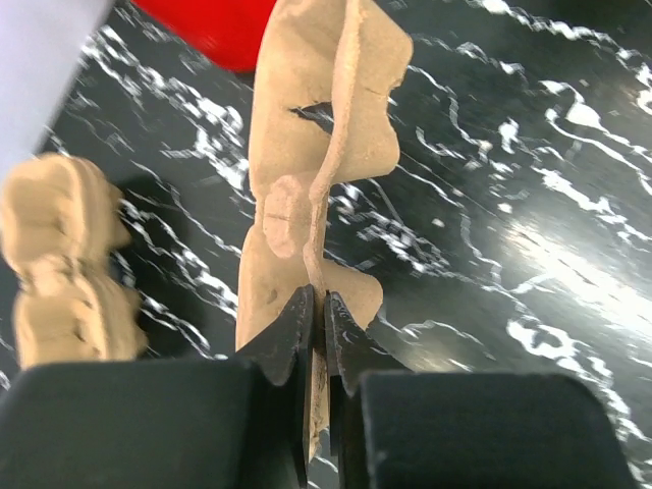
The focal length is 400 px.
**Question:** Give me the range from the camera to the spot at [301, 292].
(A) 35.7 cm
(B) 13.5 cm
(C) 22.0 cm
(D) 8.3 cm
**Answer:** B

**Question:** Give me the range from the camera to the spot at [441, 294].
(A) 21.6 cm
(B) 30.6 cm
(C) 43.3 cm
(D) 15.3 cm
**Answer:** B

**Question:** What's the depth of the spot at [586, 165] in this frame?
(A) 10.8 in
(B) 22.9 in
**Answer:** A

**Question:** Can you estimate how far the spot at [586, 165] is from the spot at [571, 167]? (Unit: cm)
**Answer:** 0.9 cm.

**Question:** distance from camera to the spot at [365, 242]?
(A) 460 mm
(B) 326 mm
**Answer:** B

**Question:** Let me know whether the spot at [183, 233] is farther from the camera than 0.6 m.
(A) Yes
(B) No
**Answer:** B

